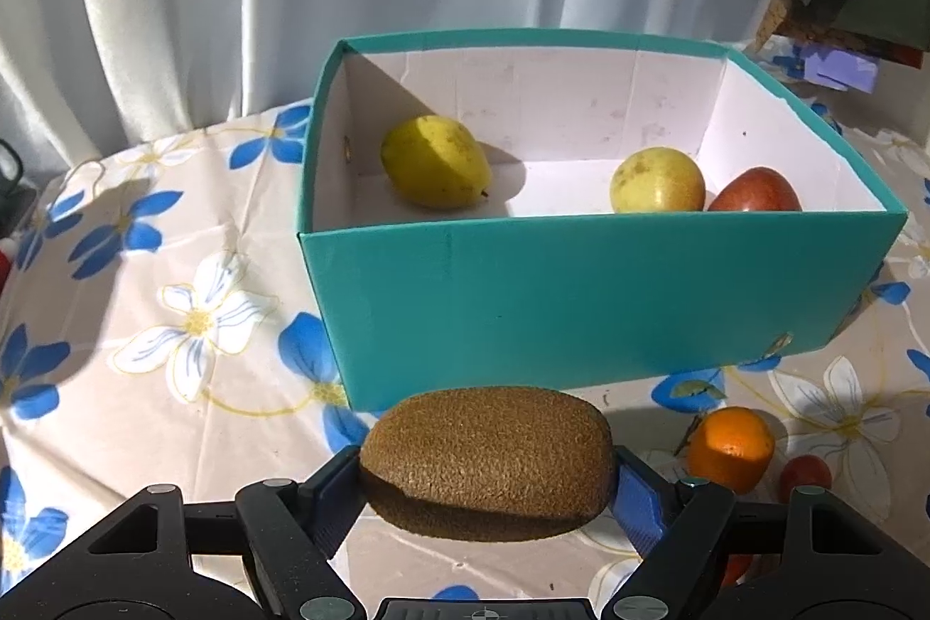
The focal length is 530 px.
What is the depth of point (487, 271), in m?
0.19
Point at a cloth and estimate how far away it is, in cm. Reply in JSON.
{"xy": [96, 6], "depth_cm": 29.2}
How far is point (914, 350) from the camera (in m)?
0.28
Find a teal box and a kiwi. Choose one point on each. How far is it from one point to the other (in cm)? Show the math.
Teal box: pixel (538, 286), depth ~ 19.8 cm
Kiwi: pixel (472, 462), depth ~ 12.3 cm
Difference across the image ~ 5.3 cm
Depth difference = 19.8 - 12.3 = 7.5 cm
Distance = sqrt(difference across the image**2 + depth difference**2) = sqrt(5.3**2 + 7.5**2) = 9.2 cm
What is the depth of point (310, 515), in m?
0.10
